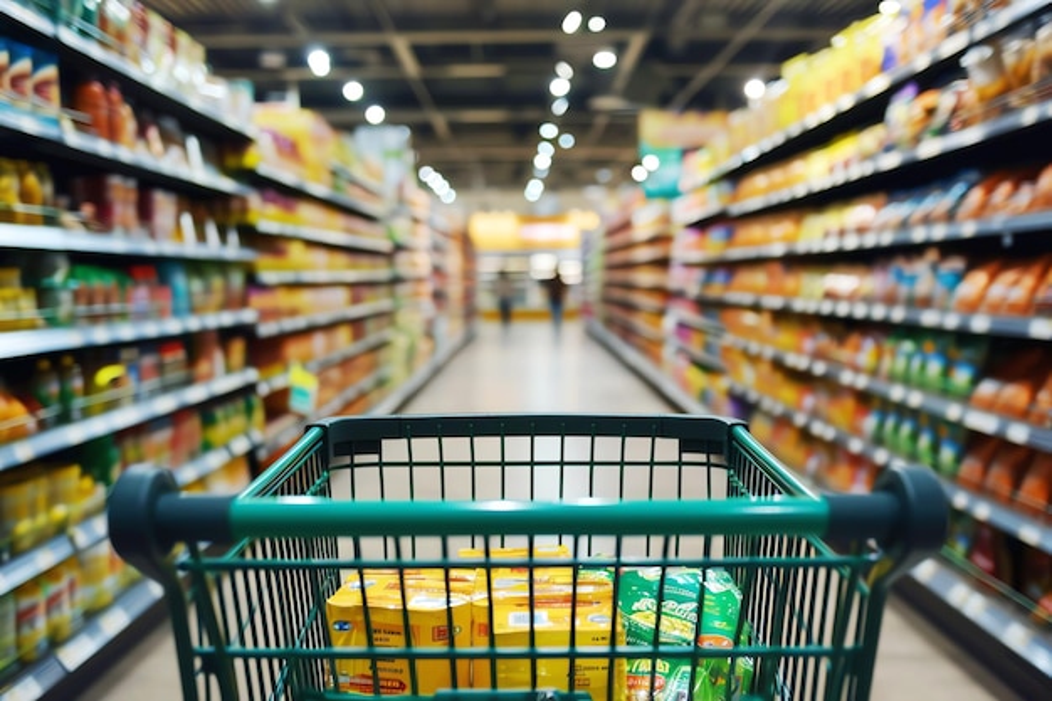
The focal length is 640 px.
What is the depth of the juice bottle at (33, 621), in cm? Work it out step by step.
Opposite edges: (29, 581), (33, 661)
True size ≈ 23.1 cm
Size in pixels = √((33 − 29)² + (661 − 581)²) = 80 px
Distance from the camera = focal length × true size ÷ size in pixels = 640 × 23.1 ÷ 80 = 184.8 cm
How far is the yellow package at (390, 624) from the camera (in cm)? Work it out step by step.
Opposite edges: (329, 631), (471, 631)
True size ≈ 19.8 cm
Size in pixels = 471 − 329 = 142 px
Distance from the camera = focal length × true size ÷ size in pixels = 640 × 19.8 ÷ 142 = 89.2 cm
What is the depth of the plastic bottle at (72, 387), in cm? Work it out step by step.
Opposite edges: (70, 354), (75, 420)
True size ≈ 21.1 cm
Size in pixels = √((75 − 70)² + (420 − 354)²) = 66 px
Distance from the camera = focal length × true size ÷ size in pixels = 640 × 21.1 ÷ 66 = 204.6 cm
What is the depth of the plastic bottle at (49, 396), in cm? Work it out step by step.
Opposite edges: (41, 358), (54, 425)
True size ≈ 21.2 cm
Size in pixels = √((54 − 41)² + (425 − 358)²) = 68 px
Distance from the camera = focal length × true size ÷ size in pixels = 640 × 21.2 ÷ 68 = 199.5 cm
